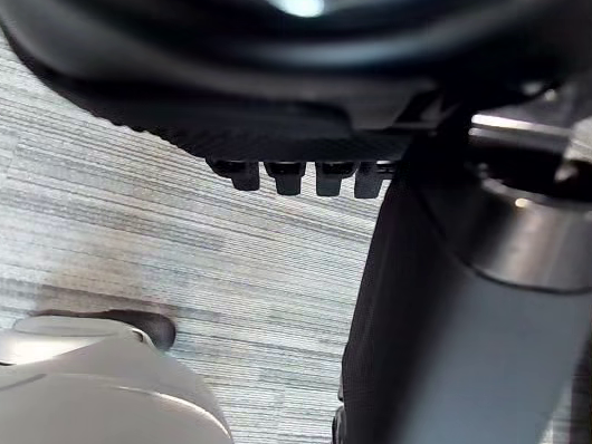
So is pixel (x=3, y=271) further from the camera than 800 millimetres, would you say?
no
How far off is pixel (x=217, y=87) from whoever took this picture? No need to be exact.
about 49 millimetres
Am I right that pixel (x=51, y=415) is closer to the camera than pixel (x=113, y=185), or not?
yes
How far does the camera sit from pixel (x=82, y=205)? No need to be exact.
about 504 millimetres
